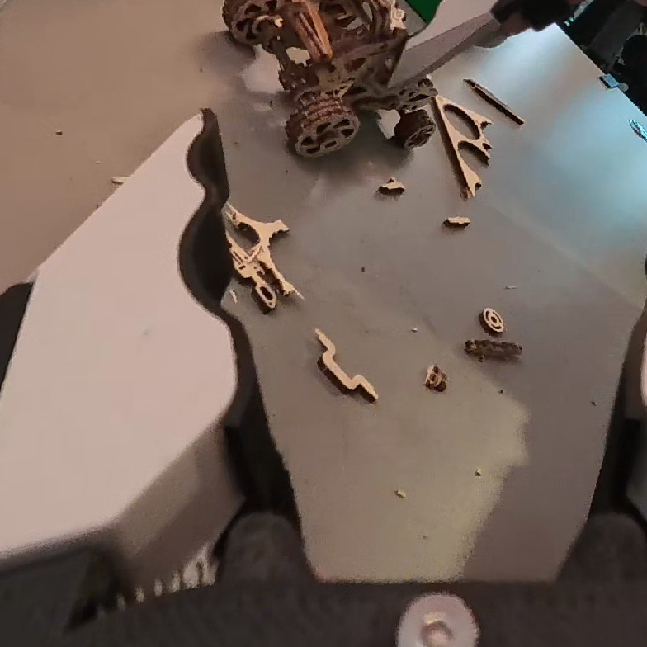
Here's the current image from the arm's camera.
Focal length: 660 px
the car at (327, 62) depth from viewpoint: 11in
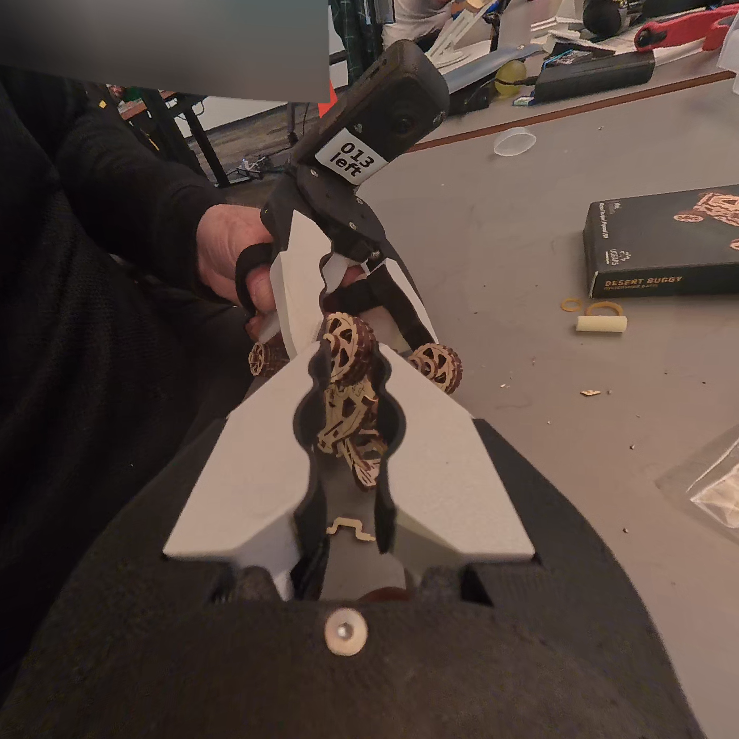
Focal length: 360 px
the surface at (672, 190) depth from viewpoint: 13in
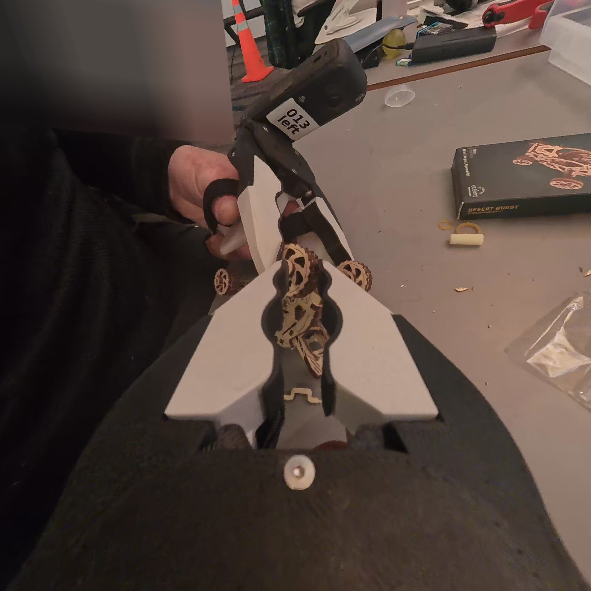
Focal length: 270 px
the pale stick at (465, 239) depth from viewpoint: 9in
